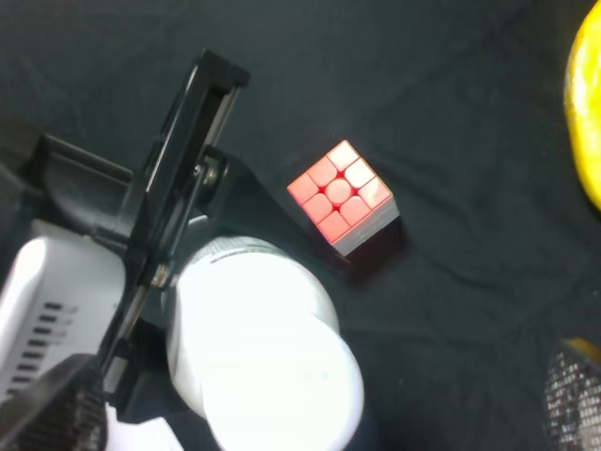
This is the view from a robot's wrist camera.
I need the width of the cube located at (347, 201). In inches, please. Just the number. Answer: 2.2
